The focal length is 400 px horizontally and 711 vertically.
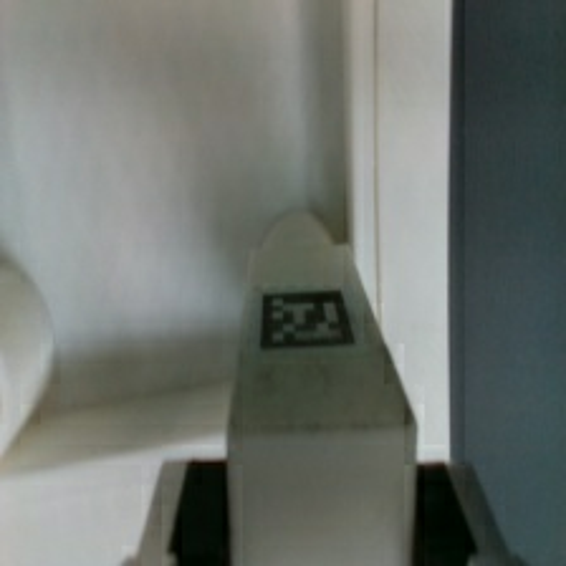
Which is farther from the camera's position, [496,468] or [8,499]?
[496,468]

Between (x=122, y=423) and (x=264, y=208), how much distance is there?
7.0cm

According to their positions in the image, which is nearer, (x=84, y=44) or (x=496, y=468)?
(x=84, y=44)

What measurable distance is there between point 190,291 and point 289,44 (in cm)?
6.4

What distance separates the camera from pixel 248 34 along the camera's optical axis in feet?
0.455

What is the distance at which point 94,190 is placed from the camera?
15.0 centimetres

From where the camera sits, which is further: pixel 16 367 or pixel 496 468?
pixel 496 468

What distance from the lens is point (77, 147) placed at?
0.483ft

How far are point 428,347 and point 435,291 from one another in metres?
0.010

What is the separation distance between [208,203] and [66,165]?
5.3cm

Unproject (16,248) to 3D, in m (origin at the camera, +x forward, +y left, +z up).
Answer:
(0.154, 0.104, 0.006)

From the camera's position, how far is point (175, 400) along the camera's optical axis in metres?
0.155

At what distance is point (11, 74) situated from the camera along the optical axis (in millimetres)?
144

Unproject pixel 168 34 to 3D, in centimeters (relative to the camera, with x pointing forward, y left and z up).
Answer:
(14.0, 4.1, 4.8)

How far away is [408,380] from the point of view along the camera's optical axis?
128mm

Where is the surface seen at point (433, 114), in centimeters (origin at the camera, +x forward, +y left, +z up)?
(11.4, -4.2, 2.6)

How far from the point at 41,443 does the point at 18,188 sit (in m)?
0.055

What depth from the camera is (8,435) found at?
138 millimetres

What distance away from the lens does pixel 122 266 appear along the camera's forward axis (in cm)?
15.4

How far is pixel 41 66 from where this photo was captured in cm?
14.3

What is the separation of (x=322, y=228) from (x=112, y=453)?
0.085m
